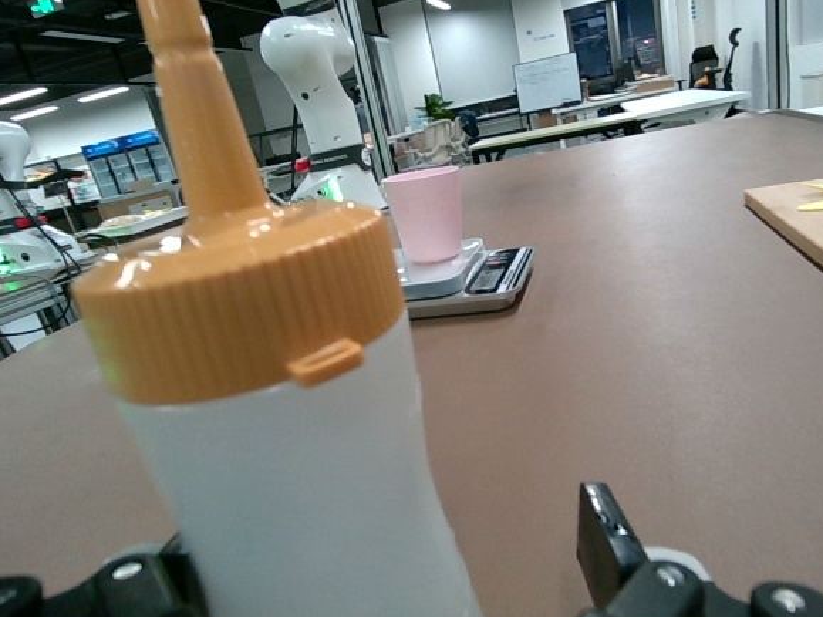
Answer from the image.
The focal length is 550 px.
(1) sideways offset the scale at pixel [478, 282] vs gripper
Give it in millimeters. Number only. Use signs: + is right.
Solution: +33
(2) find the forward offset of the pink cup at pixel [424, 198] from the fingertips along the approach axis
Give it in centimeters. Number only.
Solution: 36.0
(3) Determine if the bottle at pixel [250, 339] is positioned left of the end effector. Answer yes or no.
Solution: yes
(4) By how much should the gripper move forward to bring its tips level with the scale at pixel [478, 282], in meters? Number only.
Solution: 0.350
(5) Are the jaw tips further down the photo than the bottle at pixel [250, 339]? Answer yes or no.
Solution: yes
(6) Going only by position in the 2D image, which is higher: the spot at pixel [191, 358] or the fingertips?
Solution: the spot at pixel [191, 358]
